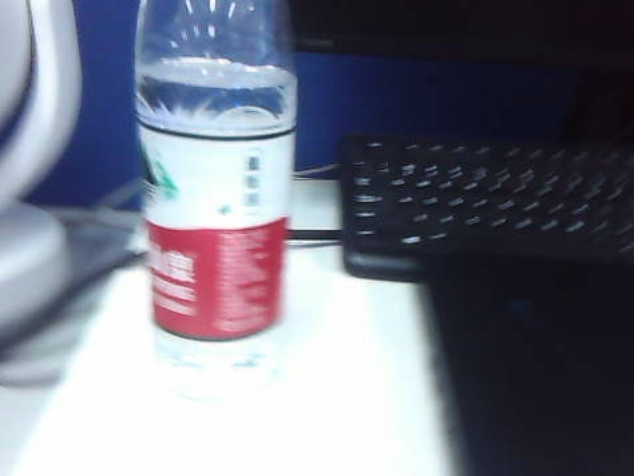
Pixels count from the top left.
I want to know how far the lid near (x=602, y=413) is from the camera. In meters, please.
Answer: 0.269
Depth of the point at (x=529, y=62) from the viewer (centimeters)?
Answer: 46.3
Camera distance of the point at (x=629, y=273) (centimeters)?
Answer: 40.1
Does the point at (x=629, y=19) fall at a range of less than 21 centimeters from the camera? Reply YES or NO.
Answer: NO.
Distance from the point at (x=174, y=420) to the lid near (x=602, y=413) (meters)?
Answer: 0.192
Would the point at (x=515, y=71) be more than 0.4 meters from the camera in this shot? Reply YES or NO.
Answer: YES.
